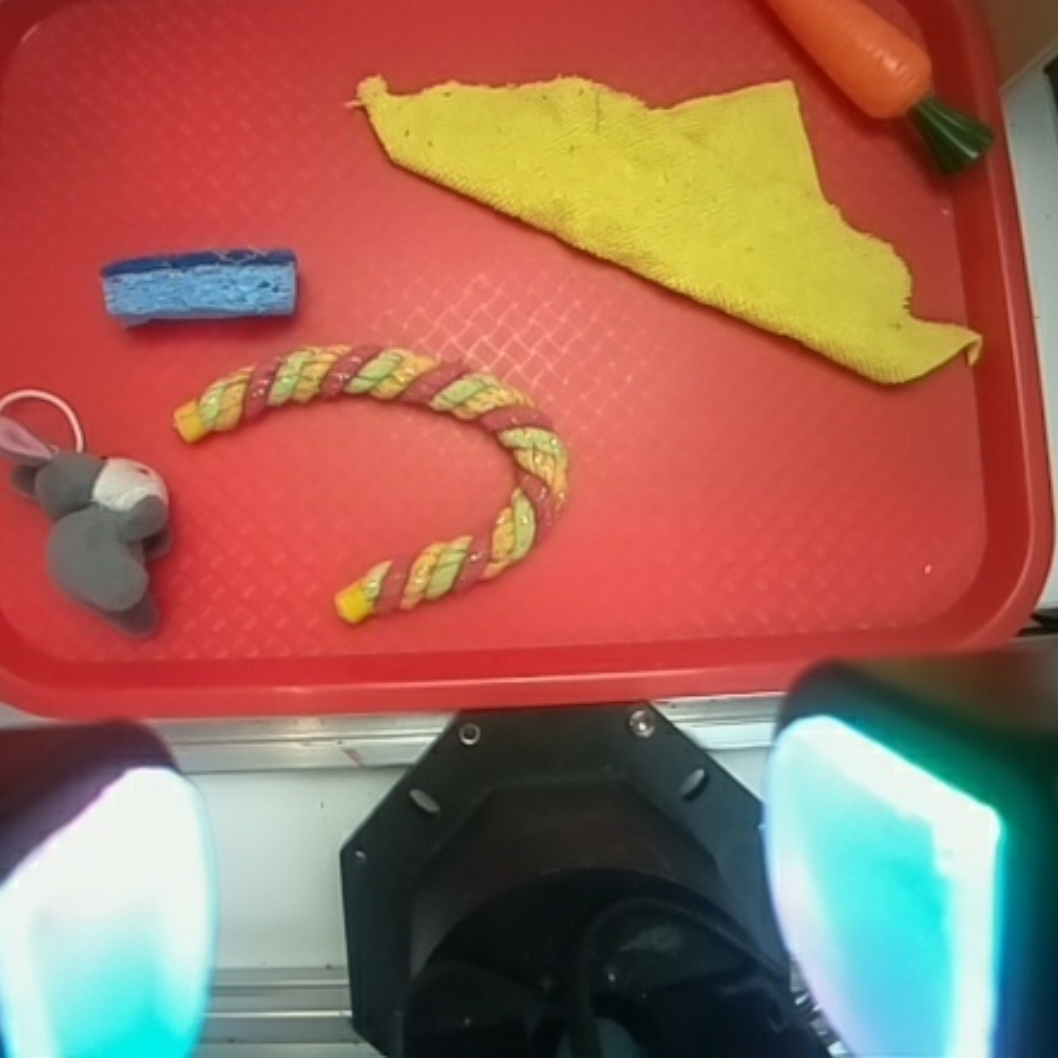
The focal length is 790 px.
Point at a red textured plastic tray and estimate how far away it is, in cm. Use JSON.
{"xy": [488, 657], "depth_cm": 28.8}
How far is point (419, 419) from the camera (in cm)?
29.5
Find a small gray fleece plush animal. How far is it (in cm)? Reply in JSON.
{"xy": [98, 526], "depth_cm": 25.4}
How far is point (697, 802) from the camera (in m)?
0.273
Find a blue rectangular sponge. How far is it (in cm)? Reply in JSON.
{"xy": [200, 288], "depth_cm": 26.9}
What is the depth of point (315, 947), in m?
0.286
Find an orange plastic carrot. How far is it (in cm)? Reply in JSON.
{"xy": [842, 24], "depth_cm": 29.2}
